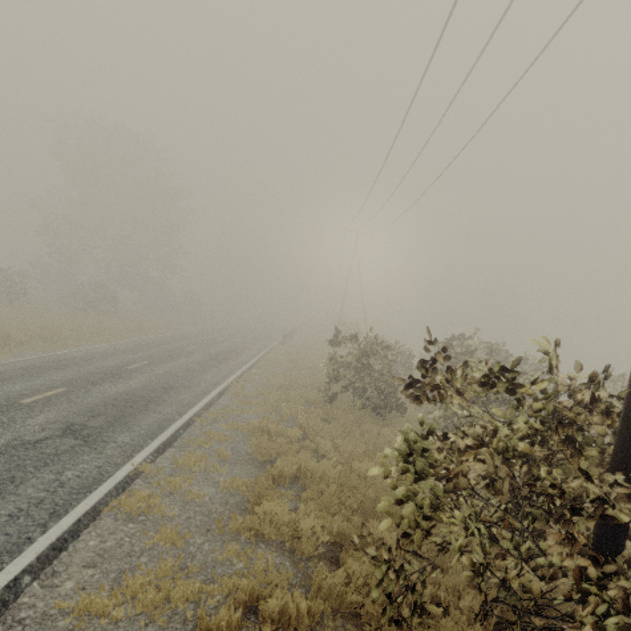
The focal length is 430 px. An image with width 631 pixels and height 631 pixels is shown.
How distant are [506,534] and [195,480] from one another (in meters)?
5.96

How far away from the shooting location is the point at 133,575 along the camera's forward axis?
536 centimetres

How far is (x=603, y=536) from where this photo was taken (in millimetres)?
3839

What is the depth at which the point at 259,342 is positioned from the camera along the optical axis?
114ft

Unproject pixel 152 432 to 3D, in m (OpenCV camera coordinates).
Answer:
(-3.78, 2.78, 10.22)

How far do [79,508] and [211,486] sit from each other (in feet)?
7.34

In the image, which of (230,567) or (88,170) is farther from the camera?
(88,170)

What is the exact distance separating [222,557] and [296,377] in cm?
1249

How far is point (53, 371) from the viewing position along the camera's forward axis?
1477 cm

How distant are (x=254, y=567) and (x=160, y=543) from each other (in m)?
1.42

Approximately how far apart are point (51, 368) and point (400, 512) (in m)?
12.9

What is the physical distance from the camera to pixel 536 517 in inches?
174

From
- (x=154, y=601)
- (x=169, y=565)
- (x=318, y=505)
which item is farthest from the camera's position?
(x=318, y=505)

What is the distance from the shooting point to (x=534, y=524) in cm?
439

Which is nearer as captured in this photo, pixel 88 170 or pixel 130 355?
pixel 130 355

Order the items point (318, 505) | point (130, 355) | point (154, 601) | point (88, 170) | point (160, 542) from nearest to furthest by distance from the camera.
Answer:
point (154, 601) → point (160, 542) → point (318, 505) → point (130, 355) → point (88, 170)

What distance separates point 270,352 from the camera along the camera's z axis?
29553 millimetres

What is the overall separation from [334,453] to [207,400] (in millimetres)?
5335
